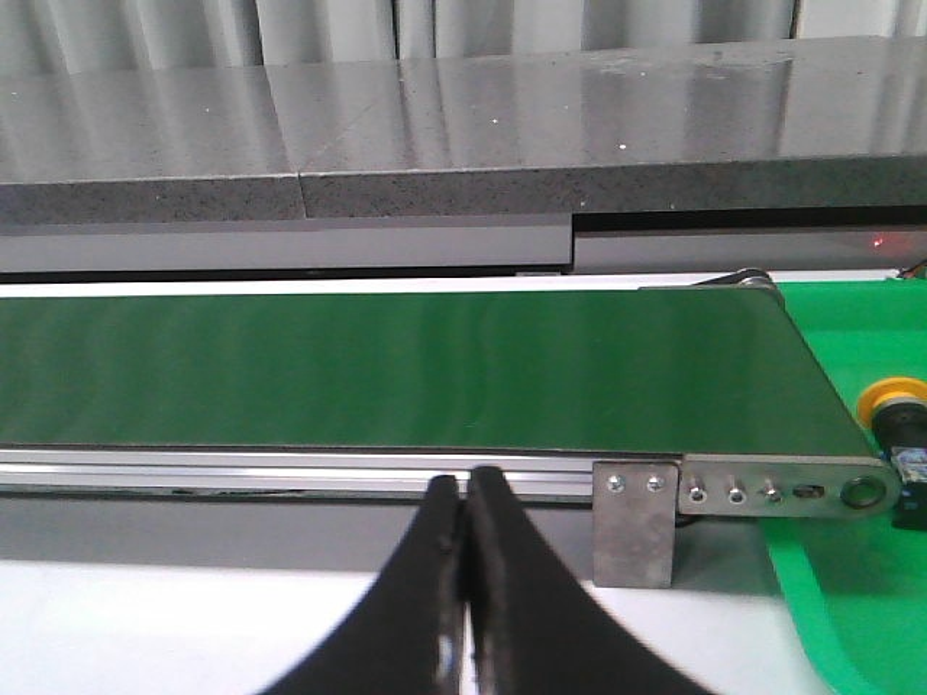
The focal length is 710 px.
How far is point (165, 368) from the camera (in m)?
0.368
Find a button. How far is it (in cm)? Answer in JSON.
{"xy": [901, 436], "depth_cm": 34.0}
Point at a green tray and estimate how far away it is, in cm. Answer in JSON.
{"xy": [855, 581], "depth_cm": 30.4}
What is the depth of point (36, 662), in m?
0.298
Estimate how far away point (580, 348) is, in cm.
35.8
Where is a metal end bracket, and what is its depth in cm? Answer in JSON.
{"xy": [636, 523], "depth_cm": 29.5}
